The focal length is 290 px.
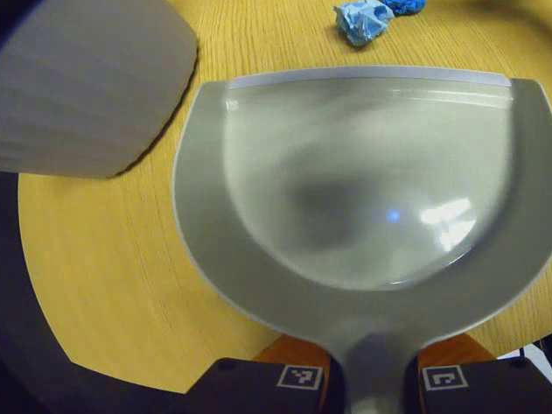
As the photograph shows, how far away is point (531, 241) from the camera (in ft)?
0.303

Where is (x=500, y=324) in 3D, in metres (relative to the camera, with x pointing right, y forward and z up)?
(0.156, 0.139, -0.103)

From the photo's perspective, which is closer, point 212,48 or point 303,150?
point 303,150

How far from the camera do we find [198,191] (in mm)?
156

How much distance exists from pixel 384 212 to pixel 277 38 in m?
0.188

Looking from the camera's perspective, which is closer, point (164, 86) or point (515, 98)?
point (515, 98)

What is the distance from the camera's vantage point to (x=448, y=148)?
5.25 inches

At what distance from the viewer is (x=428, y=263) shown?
0.135 metres

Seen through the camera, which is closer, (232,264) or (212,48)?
(232,264)

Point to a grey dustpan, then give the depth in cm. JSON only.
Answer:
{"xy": [372, 184], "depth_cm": 14.9}

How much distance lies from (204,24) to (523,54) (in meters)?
0.312

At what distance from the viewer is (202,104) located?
0.527 feet

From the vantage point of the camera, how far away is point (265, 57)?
8.01 inches

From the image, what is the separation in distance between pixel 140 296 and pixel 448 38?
374 millimetres

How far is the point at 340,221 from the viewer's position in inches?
6.05

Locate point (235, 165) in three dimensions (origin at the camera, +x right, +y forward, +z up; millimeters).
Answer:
(-26, 173, 28)

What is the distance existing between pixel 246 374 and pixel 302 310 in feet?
0.180

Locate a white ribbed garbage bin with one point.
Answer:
(74,93)

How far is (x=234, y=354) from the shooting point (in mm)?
203
